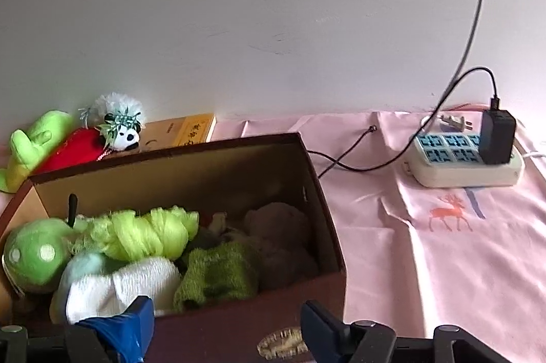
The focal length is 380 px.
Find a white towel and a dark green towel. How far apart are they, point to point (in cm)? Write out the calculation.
White towel: pixel (155, 276), depth: about 31.1 cm
Dark green towel: pixel (224, 272), depth: about 29.9 cm
Gap in the image plane: about 5.8 cm
Depth gap = 31.1 - 29.9 = 1.2 cm
Straight-line distance = sqrt(gap in the image plane^2 + depth gap^2) = sqrt(5.8^2 + 1.2^2) = 5.9 cm
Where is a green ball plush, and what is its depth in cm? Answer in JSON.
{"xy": [39, 246], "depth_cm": 33.1}
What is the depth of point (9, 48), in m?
0.62
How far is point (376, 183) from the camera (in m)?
0.48
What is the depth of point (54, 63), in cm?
64.4
